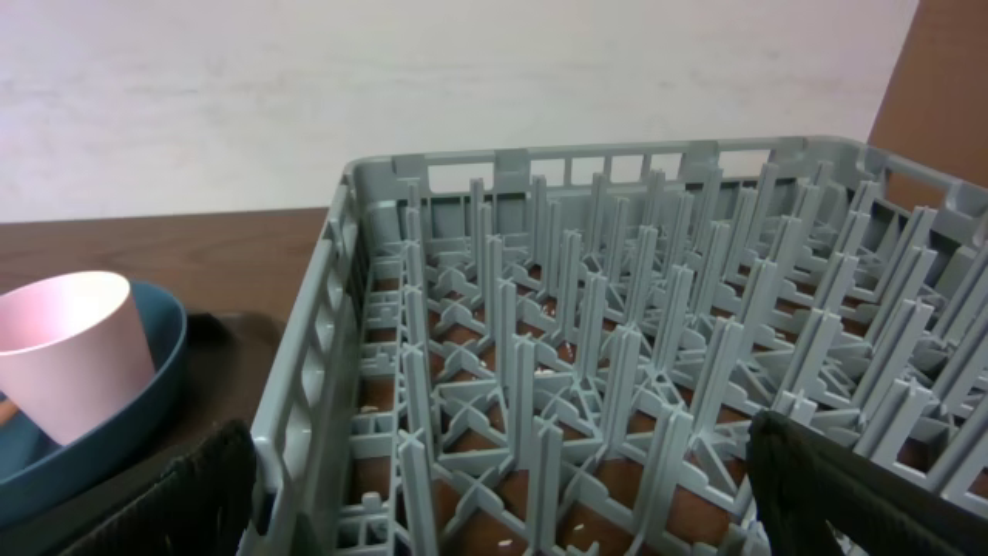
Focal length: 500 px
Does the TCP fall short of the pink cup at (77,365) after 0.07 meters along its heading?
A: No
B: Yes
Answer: B
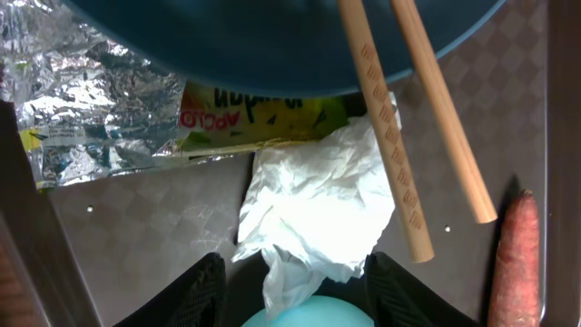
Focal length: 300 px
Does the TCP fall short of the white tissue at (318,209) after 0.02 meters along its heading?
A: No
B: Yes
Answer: B
